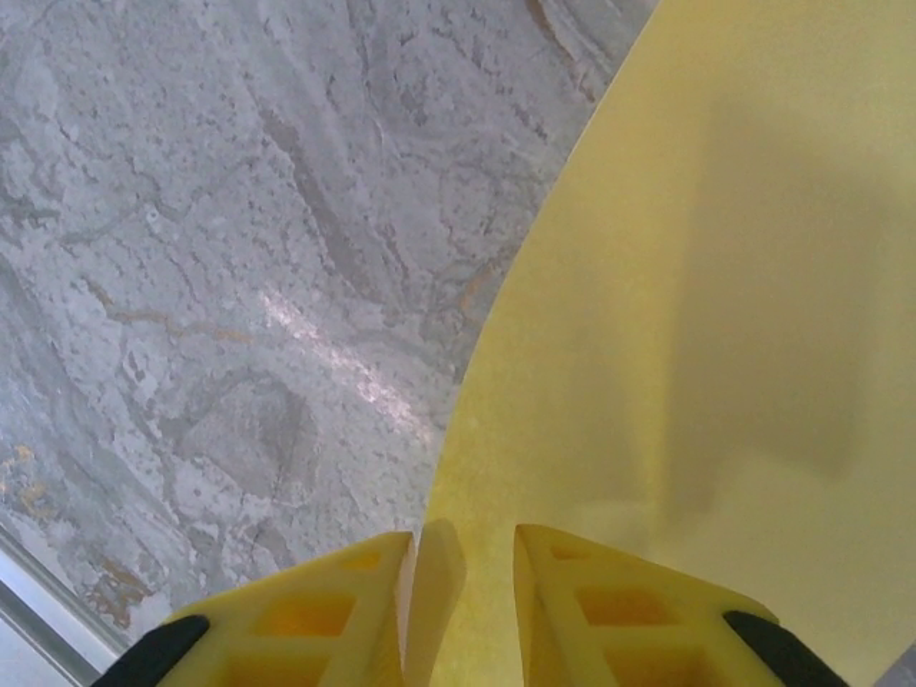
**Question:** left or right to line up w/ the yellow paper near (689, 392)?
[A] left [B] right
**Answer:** B

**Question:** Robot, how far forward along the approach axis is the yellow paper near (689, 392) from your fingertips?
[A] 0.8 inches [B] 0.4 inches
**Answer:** A

